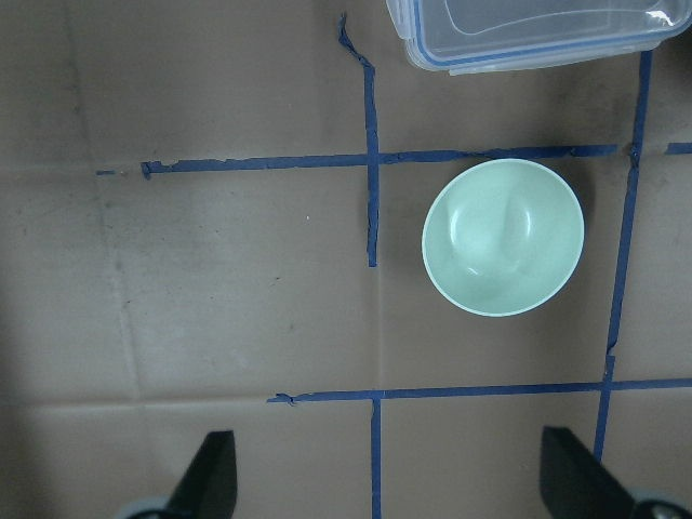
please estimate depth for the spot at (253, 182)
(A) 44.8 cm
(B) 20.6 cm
A

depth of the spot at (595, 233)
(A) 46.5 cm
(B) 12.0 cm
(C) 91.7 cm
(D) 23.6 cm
A

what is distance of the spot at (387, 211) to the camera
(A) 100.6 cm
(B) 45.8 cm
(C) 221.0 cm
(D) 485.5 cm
B

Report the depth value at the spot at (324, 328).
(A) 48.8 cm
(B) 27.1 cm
A

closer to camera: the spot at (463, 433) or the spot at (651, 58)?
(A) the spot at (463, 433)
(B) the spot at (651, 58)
B

